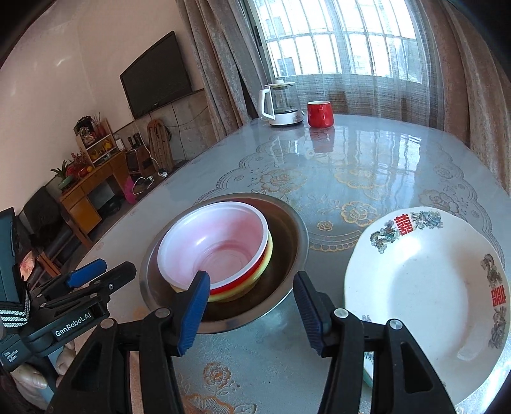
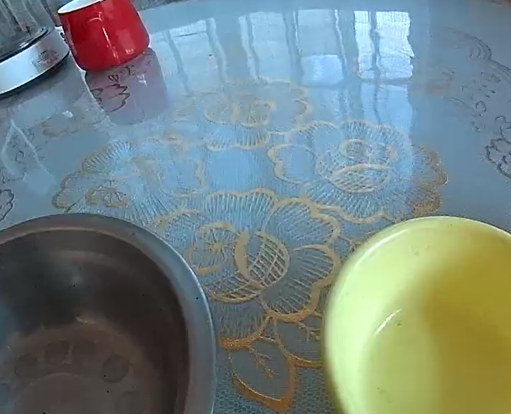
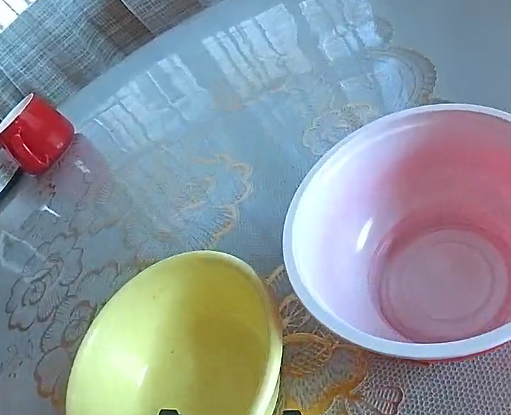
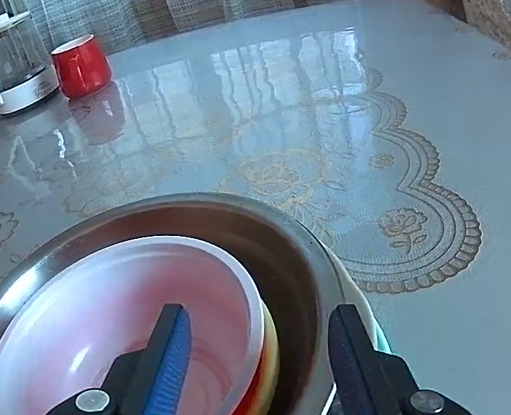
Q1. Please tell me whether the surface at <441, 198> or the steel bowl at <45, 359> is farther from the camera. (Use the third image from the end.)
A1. surface at <441, 198>

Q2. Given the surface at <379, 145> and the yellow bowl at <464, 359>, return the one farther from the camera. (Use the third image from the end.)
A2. surface at <379, 145>

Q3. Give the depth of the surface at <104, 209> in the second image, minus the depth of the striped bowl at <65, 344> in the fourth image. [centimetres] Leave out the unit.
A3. 8.6

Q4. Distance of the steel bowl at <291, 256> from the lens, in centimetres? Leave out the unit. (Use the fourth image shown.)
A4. 17.9

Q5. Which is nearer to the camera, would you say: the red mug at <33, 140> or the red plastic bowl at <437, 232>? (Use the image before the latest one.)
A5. red plastic bowl

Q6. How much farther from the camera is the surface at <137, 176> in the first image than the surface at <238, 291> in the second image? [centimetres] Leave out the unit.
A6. 179.3

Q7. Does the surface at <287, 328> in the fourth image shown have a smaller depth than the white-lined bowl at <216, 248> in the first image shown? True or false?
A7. true

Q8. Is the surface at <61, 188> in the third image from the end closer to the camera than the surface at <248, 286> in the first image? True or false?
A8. false

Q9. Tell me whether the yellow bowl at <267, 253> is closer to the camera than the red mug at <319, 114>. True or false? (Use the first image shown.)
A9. true

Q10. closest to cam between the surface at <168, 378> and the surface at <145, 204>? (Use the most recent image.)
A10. surface at <168, 378>

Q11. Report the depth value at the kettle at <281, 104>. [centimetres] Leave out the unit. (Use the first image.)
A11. 61.6

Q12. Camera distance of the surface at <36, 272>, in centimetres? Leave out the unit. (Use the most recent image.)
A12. 21.1

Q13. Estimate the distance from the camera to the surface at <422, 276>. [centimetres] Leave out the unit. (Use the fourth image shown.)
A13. 24.9

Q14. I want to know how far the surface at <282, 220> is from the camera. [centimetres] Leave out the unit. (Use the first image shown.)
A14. 20.6

